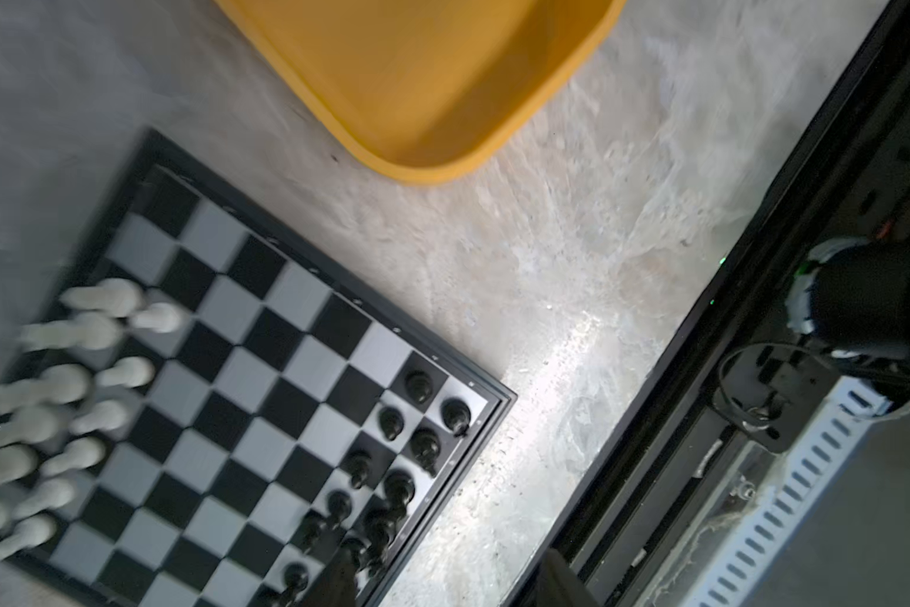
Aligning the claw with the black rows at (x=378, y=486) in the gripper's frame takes 3.8 cm left and 9.5 cm down.
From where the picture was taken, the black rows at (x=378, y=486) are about 24.3 cm away.
